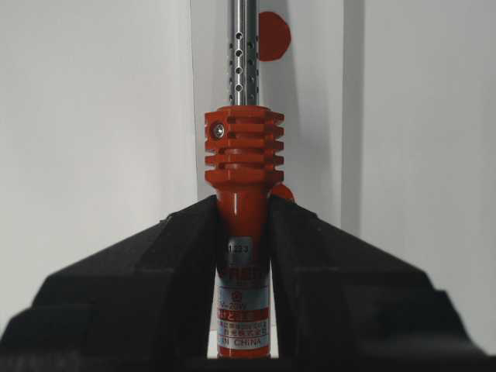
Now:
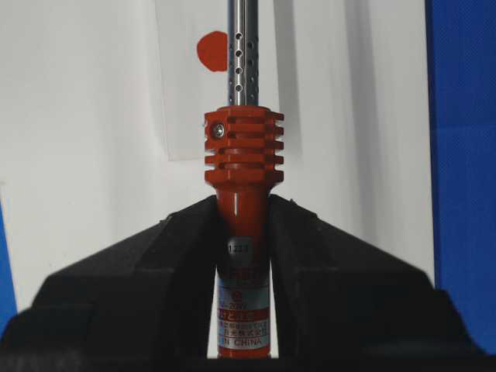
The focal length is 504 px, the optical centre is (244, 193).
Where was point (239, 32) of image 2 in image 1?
moved
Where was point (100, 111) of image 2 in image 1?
hidden
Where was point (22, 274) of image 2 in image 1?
out of view
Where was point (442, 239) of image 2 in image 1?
out of view
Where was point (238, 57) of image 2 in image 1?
moved
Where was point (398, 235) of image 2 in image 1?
out of view
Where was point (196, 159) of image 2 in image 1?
hidden
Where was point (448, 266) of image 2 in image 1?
out of view
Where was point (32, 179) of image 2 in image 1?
hidden
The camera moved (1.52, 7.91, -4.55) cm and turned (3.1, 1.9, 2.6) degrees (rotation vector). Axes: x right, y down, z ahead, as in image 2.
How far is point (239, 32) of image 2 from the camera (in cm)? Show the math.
In image 1: it moved, so can't triangulate
Depth ≈ 15.4 cm
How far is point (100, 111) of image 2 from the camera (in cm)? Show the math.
In image 1: hidden, so can't triangulate
Depth ≈ 25.8 cm
